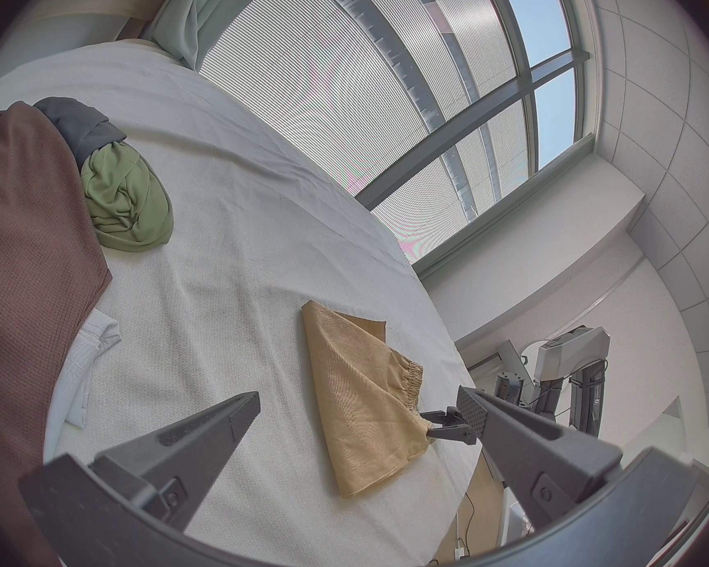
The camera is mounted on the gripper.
Compute the depth of point <313, 151> in camera coordinates. Measure in cm. Spell it out. One hundred eleven centimetres
So which is further, point <530, 182> or point <369, 405>? Point <530, 182>
Which object, point <426, 176> or point <331, 293>, has more distance to the camera? Point <426, 176>
How far is point <366, 295> from where the picture was taken, in cm? Spell it out. Fifty-two centimetres
From the viewpoint of this shot, is point <505, 259> under 430 centimetres away? Yes
